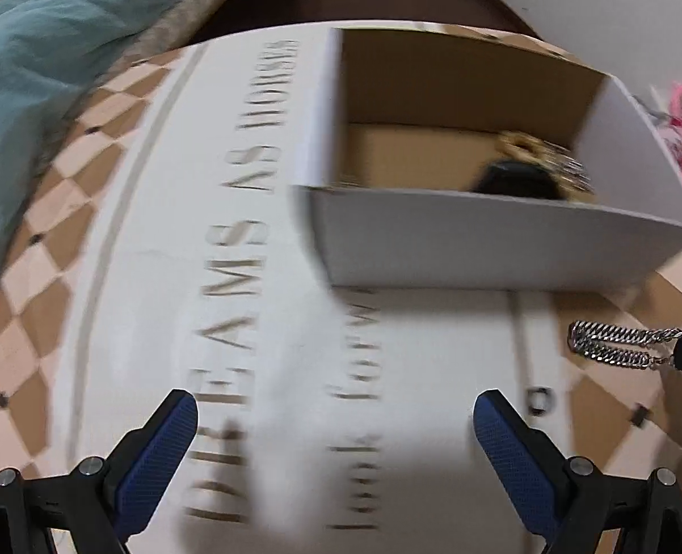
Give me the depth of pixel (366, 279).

0.155 m

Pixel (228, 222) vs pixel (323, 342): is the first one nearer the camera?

no

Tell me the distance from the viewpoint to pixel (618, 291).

0.154 m

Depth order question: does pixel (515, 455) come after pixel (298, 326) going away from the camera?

no

